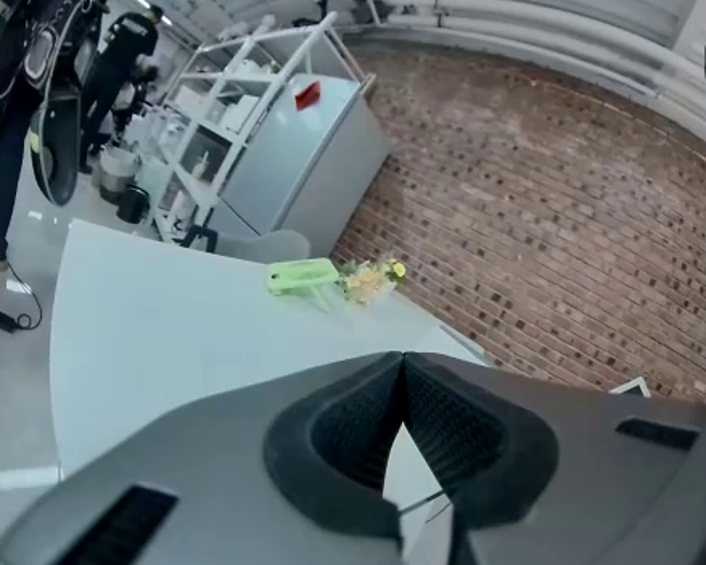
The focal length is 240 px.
Question: 200 cm: is point [547, 282] farther than that from the camera?
Answer: No.

Question: what depth is point [476, 92] at
Use cm.
Answer: Approximately 117.2 cm.

Question: Would you say point [573, 47] lies more than 25 cm from where the camera is?
Answer: Yes.

Question: how far between point [414, 45] and point [476, 92]
Use cm.
Answer: Approximately 83.7 cm.

Question: Which is the more faraway one, point [179, 227] or point [573, 264]?
Answer: Point [179, 227].

Question: How much is the distance from point [573, 264] to point [269, 65], in cm?
Answer: Approximately 237.9 cm.

Question: Not the pixel distance, the real one: how far is point [547, 282] from point [179, 227], in cm?
Answer: Approximately 251.7 cm.

